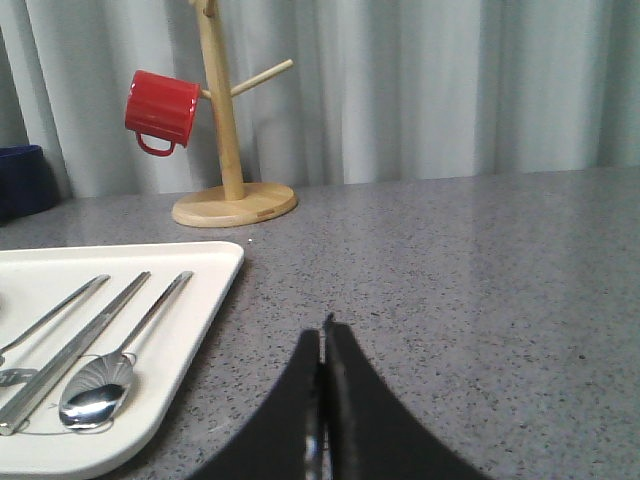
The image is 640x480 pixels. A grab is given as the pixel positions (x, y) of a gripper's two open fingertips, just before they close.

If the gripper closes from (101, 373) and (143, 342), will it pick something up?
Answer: No

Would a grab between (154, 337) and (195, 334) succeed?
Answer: No

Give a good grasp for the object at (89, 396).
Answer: [[116, 340], [158, 336]]

